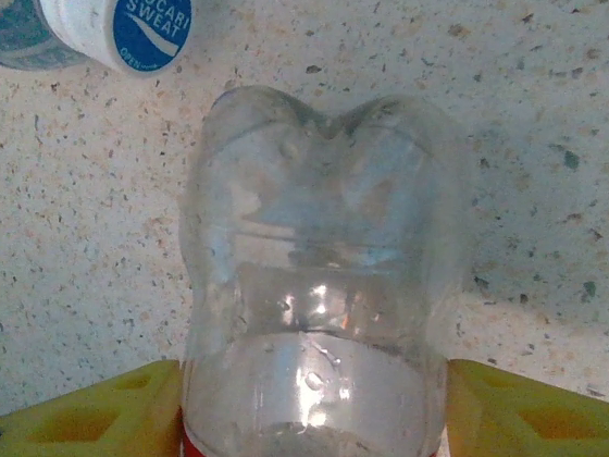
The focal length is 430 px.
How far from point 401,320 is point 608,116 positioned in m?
0.068

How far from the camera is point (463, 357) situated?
11.6 centimetres

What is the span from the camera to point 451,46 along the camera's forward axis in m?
0.106

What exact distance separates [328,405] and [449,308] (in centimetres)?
5.7

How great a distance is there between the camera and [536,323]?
108mm

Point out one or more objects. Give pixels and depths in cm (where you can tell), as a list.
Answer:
- blue-capped bottle [112, 9]: 9.4 cm
- clear bottle [318, 255]

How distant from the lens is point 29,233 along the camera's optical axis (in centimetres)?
18.6

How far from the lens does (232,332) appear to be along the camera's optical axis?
0.080m

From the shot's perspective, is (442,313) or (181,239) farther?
(181,239)

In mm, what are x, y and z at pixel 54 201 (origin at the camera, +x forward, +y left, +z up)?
(177, 104, 11)

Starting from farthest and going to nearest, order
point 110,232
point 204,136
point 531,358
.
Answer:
point 110,232 > point 204,136 > point 531,358

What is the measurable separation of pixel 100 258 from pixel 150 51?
3.73 inches

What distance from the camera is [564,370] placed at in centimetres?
10.7

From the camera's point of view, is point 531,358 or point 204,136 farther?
point 204,136

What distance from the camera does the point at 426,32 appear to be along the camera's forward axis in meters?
0.108

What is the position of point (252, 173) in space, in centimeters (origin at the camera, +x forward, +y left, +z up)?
(8.6, 1.0, 1.1)

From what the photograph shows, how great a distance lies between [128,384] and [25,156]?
0.475 ft

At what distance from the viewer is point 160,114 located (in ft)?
0.484
